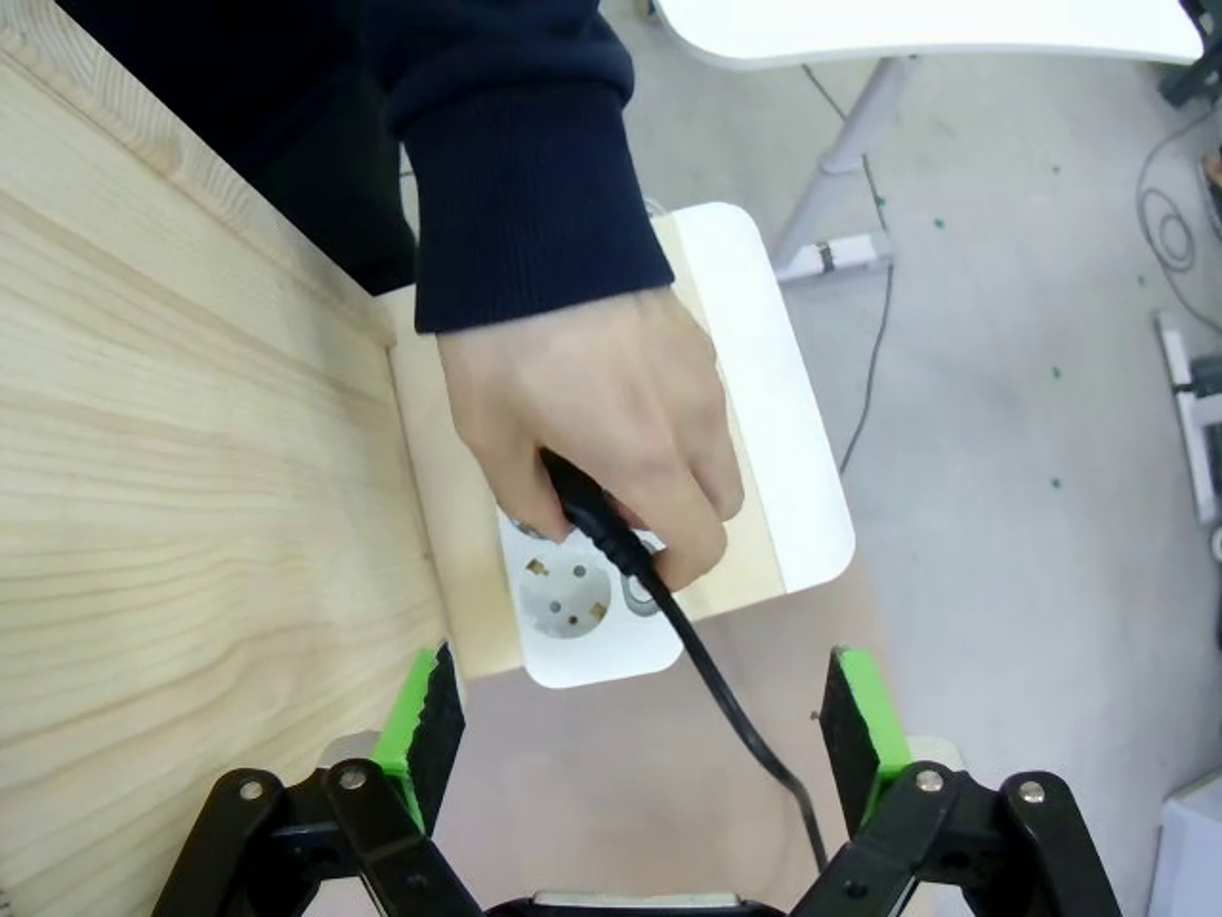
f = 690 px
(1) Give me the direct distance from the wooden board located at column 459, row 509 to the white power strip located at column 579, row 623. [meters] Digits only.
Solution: 0.089
